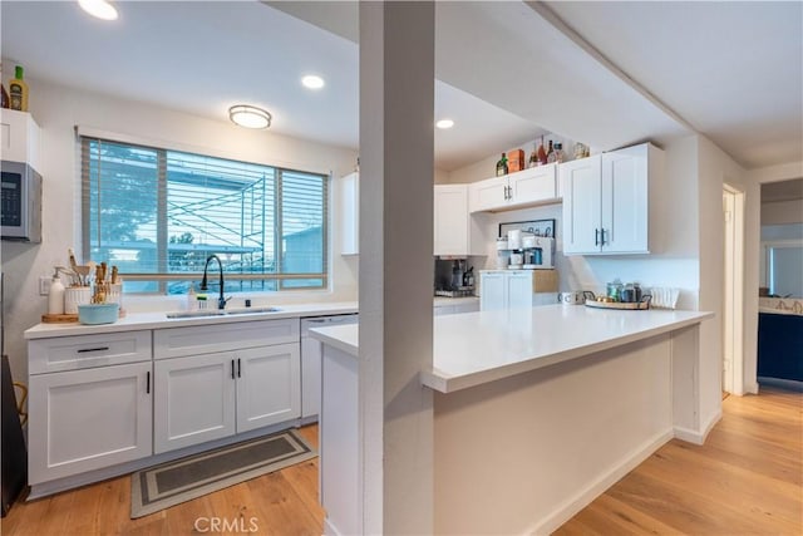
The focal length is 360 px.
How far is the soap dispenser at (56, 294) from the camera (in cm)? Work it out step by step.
Endpoints: (57, 266), (55, 315)
Real size ≈ 30.1 cm
Size in pixels = √((57 - 55)² + (315 - 266)²) = 49 px
Distance from the camera = focal length × real size / size in pixels = 360 × 30.1 / 49 = 221.1 cm
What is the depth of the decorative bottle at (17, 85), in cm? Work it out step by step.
Endpoints: (18, 64), (18, 110)
Real size ≈ 27.4 cm
Size in pixels = 110 - 64 = 46 px
Distance from the camera = focal length × real size / size in pixels = 360 × 27.4 / 46 = 214.4 cm
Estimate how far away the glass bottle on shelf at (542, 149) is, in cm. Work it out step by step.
Endpoints: (541, 136), (544, 164)
Real size ≈ 26.1 cm
Size in pixels = √((544 - 541)² + (164 - 136)²) = 28 px
Distance from the camera = focal length × real size / size in pixels = 360 × 26.1 / 28 = 335.6 cm
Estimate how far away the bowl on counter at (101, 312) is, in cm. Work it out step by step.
Endpoints: (78, 315), (119, 313)
Real size ≈ 24.1 cm
Size in pixels = √((119 - 78)² + (315 - 313)²) = 41 px
Distance from the camera = focal length × real size / size in pixels = 360 × 24.1 / 41 = 211.6 cm
